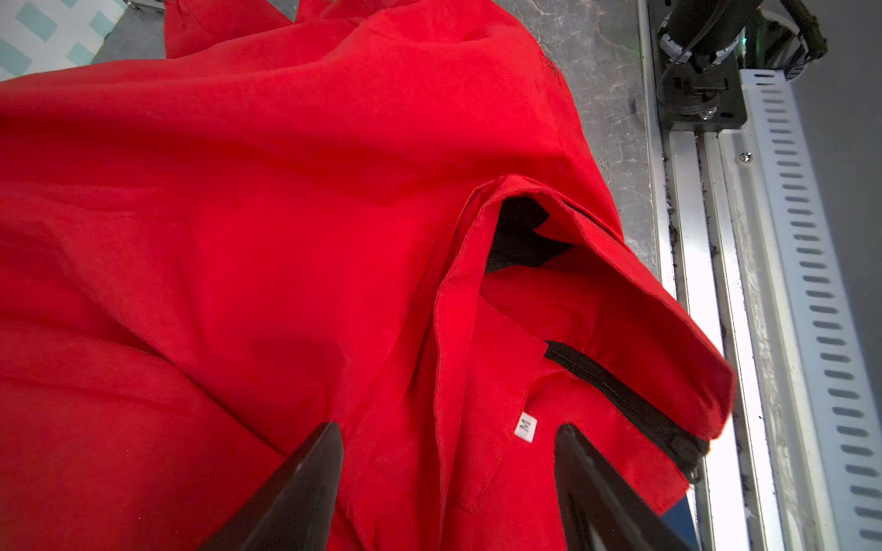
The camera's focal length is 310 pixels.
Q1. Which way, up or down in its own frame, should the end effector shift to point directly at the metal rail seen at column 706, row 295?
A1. Down.

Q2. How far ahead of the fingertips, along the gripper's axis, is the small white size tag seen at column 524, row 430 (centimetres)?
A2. 5.1 cm.

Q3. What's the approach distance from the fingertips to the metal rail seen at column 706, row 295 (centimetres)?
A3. 14.1 cm.

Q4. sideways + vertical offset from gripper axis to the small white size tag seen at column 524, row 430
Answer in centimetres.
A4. Right by 4.4 cm / down by 6.2 cm.

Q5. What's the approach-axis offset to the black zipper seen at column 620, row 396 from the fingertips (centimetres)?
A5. 6.3 cm.

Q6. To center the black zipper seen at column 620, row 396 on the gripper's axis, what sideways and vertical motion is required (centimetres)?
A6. Right by 10.0 cm / down by 5.2 cm.

